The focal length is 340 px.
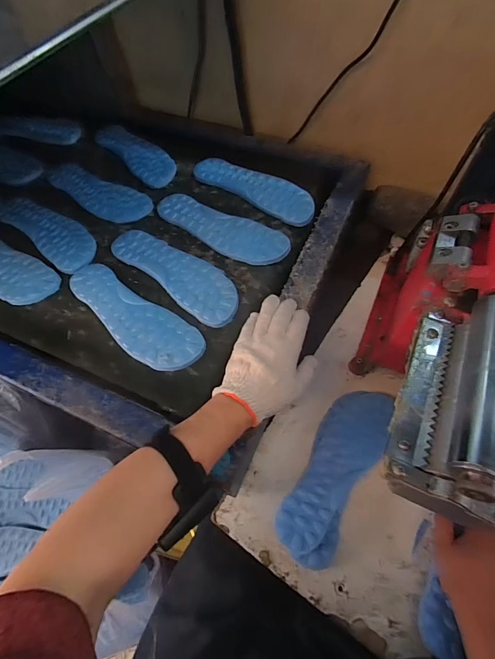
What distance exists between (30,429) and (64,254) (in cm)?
45.5

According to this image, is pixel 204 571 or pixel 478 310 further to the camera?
pixel 204 571

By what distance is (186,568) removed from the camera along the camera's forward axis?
445 mm

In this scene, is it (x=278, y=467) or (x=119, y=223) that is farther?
(x=119, y=223)

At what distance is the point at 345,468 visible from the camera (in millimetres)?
449

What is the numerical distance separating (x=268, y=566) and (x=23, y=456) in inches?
20.97

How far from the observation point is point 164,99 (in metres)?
0.72

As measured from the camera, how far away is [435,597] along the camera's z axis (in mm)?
385

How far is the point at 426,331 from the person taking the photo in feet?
1.13

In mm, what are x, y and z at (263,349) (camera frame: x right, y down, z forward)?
(18, 24, 396)

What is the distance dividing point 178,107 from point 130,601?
1.06 meters

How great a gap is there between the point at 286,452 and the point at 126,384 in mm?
237

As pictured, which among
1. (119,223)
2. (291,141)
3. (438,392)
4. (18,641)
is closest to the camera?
(18,641)

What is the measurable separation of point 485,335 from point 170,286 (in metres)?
0.39

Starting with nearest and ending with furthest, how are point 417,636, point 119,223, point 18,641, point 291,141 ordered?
point 18,641 < point 417,636 < point 119,223 < point 291,141

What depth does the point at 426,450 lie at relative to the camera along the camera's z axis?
28.0 cm

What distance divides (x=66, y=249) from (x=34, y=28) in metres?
0.33

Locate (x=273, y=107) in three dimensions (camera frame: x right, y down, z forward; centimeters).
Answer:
(4.8, -41.6, 64.2)

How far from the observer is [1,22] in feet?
0.79

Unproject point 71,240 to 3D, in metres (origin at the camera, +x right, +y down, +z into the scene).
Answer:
(-0.288, -0.146, 0.561)

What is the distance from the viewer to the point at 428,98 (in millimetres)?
529

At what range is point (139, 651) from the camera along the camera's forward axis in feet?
1.32
